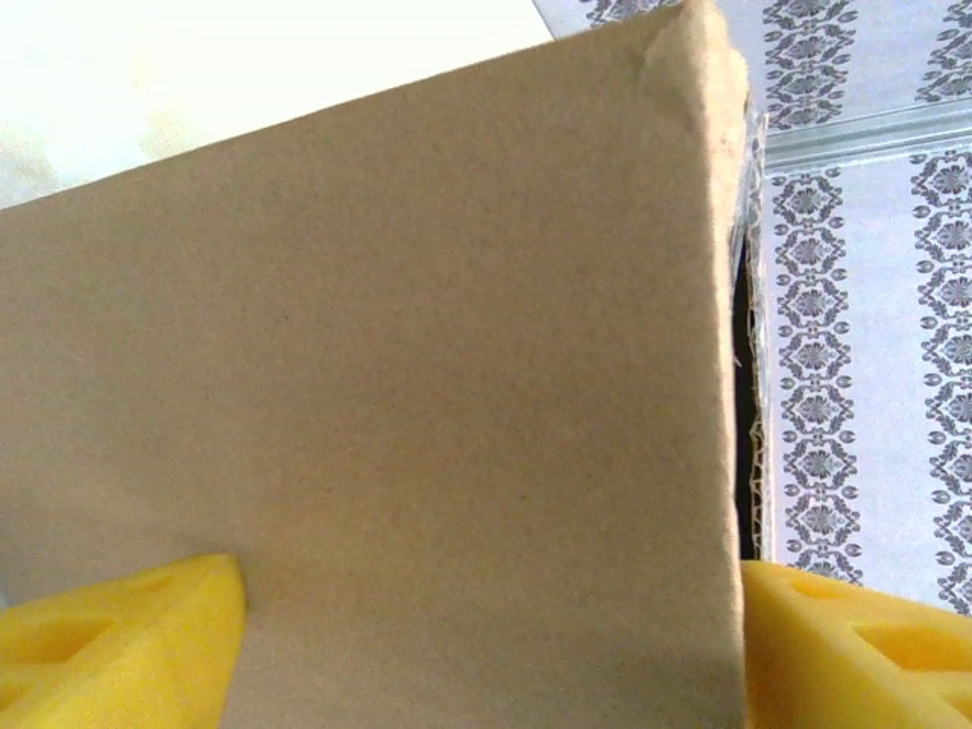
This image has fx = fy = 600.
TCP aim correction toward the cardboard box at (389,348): 0.012 m left, 0.041 m up.
